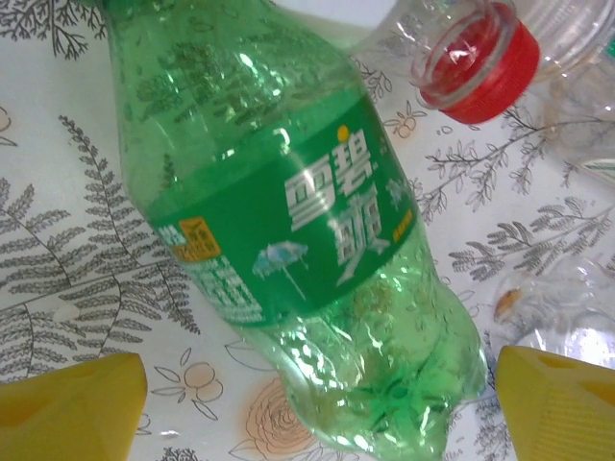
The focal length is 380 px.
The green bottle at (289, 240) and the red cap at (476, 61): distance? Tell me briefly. ~6.9 cm
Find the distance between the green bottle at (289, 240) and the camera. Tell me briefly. 7.0 cm.
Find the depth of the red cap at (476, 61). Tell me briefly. About 9.5 cm from the camera.
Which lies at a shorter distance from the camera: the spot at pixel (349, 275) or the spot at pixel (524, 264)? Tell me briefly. The spot at pixel (349, 275), by the look of it.
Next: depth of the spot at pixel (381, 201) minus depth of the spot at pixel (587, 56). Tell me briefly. Just about -3.6 cm.
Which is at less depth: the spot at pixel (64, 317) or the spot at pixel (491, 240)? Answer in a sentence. That's the spot at pixel (64, 317).
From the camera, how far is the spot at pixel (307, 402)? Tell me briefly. 9.9 cm from the camera.
